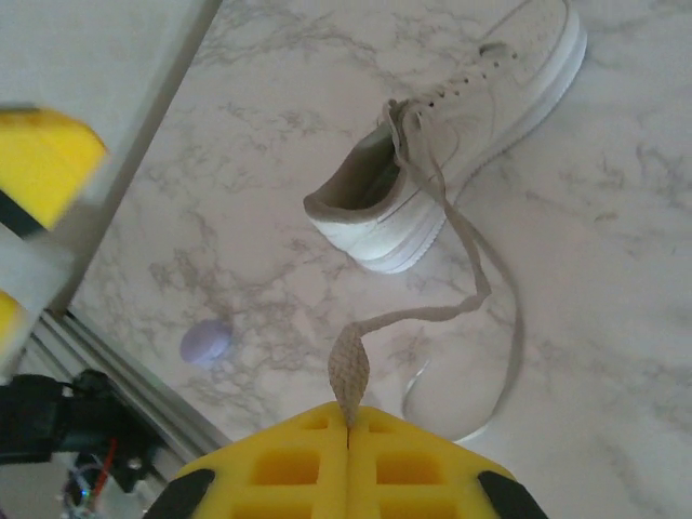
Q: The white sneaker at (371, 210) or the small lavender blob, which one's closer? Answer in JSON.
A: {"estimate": "white sneaker"}
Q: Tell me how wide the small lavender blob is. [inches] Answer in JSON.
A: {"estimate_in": 2.3}
